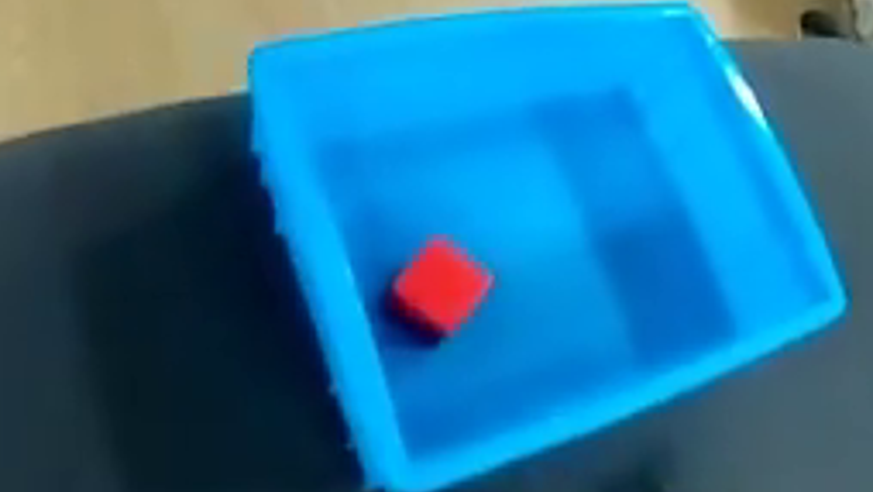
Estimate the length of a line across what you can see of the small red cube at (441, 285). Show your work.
Physical span ~ 3.5 cm
Edge pixels: (411, 326), (465, 254)
Span in pixels = sqrt((465 - 411)**2 + (326 - 254)**2) = 90 px
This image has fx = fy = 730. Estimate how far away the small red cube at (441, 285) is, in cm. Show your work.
Distance = focal length * physical span / span in pixels = 730 * 3.5 / 90 = 28.4 cm
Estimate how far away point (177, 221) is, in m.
0.300
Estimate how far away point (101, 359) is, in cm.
27.6
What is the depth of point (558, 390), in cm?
30.9
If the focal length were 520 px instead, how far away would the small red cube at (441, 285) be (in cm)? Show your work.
Distance = focal length * physical span / span in pixels = 520 * 3.5 / 90 = 20.2 cm
